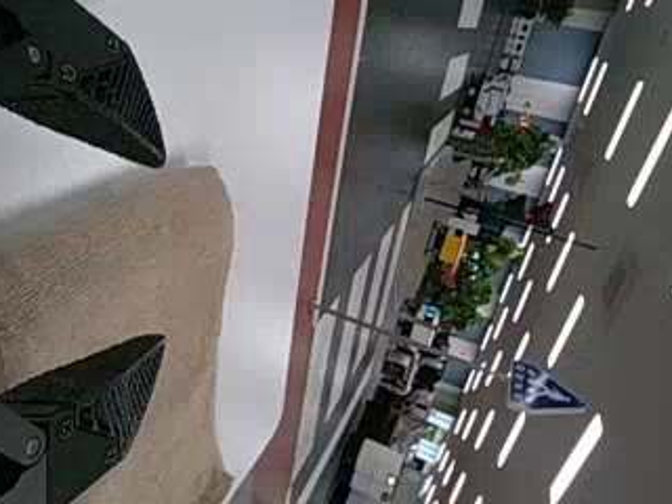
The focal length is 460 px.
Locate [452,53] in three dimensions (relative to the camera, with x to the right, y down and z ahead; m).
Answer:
(1.575, -2.687, 6.130)

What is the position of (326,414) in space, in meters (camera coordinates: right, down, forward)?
(-0.119, 2.024, 5.651)

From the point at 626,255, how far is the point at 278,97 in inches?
236.89

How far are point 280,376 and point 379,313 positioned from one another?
6192 millimetres

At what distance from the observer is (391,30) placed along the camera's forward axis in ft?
11.477

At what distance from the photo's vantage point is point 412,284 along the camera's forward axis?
371.20 inches

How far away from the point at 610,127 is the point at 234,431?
30.986 ft

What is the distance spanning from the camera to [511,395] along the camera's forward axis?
9.918ft

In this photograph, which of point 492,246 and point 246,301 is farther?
point 492,246

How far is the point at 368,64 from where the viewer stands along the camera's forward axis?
324.1 centimetres

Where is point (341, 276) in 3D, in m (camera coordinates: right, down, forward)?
(0.048, 0.227, 4.266)

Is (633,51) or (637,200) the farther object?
(633,51)

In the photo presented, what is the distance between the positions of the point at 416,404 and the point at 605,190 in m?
6.056

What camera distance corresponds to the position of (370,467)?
819.8 centimetres

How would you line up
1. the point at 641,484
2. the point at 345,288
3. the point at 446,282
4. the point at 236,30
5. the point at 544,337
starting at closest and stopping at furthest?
the point at 236,30 < the point at 641,484 < the point at 345,288 < the point at 544,337 < the point at 446,282

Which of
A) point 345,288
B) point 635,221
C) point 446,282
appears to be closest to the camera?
point 345,288

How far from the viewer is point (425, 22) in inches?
170.32

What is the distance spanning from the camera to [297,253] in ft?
1.922

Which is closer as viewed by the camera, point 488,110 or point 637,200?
point 637,200

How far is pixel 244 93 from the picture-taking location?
1.206ft

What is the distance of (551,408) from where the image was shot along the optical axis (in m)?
2.958

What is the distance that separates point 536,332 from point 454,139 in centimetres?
389.7

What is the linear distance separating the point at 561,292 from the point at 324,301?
17.574 ft
